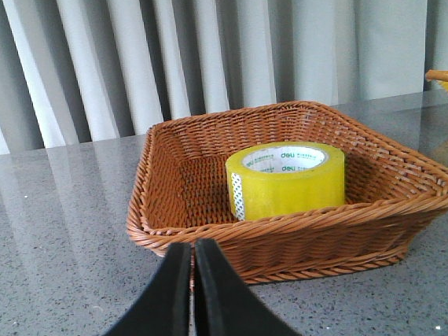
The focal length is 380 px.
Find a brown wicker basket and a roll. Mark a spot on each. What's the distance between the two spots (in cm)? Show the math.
Brown wicker basket: at (398, 189), depth ≈ 32.9 cm
Roll: at (289, 177), depth ≈ 32.2 cm
Gap across the image ≈ 9.3 cm
Depth gap = 32.9 - 32.2 = 0.7 cm
Straight-line distance = √(gap across the image² + depth gap²) = √(9.3² + 0.7²) = 9.3 cm
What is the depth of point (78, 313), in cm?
29.3
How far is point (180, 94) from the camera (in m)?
0.75
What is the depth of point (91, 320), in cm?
28.4
